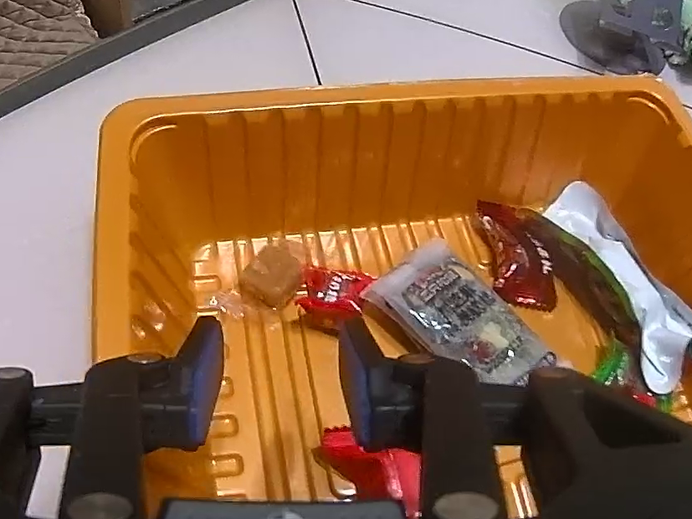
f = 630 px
<question>To grasp the brown candy, what opening width is needed? Measure in centimeters.</question>
<answer>2.3</answer>
<question>The orange tray is how far from the camera? Measure in centimeters.</question>
<answer>25.5</answer>
<question>Report the point-to-point distance between the brown candy near (x=270, y=275) and the orange tray near (x=382, y=102). Measure in centimeters.</question>
<answer>8.6</answer>
